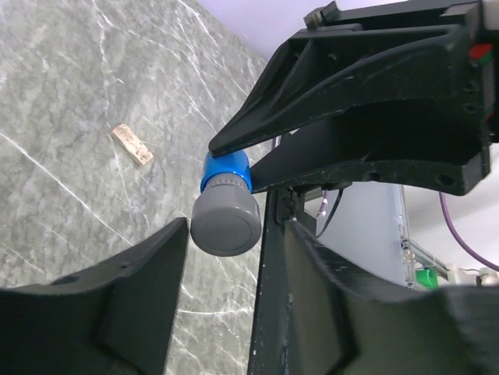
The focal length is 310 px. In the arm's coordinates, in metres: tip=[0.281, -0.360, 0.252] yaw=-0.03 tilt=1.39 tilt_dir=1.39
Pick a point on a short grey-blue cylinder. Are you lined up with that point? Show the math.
Short grey-blue cylinder: pixel (226, 223)
Where the gripper would land if lowered straight down: (236, 225)
Error right in the picture ≈ -0.013 m
Error up in the picture ≈ -0.004 m
Picture right, in the arm's axes = (cos(yaw), sin(yaw)) = (cos(-0.03), sin(-0.03)) = (1.000, -0.030)
Picture up, in the arm's axes = (-sin(yaw), cos(yaw)) = (0.030, 1.000)
Move = error right × picture right + error up × picture up = -0.013 × (1.000, -0.030) + (-0.004) × (0.030, 1.000) = (-0.013, -0.004) m
Goal = tip + move = (0.281, -0.360) + (-0.013, -0.004) = (0.268, -0.364) m
Length of the move = √((-0.013)² + (-0.004)²) = 0.014 m
Lined up (within 0.02 m)? 0.014 < 0.02, so yes
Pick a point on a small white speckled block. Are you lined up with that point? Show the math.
Small white speckled block: pixel (123, 134)
Where the gripper would land if lowered straight down: (236, 225)
Error right in the picture ≈ -0.011 m
Error up in the picture ≈ 0.171 m
Picture right, in the arm's axes = (cos(yaw), sin(yaw)) = (cos(-0.03), sin(-0.03)) = (1.000, -0.030)
Picture up, in the arm's axes = (-sin(yaw), cos(yaw)) = (0.030, 1.000)
Move = error right × picture right + error up × picture up = -0.011 × (1.000, -0.030) + 0.171 × (0.030, 1.000) = (-0.006, 0.171) m
Goal = tip + move = (0.281, -0.360) + (-0.006, 0.171) = (0.275, -0.189) m
Length of the move = √((-0.006)² + 0.171²) = 0.171 m
Lined up (within 0.02 m)? 0.171 ≥ 0.02, so no
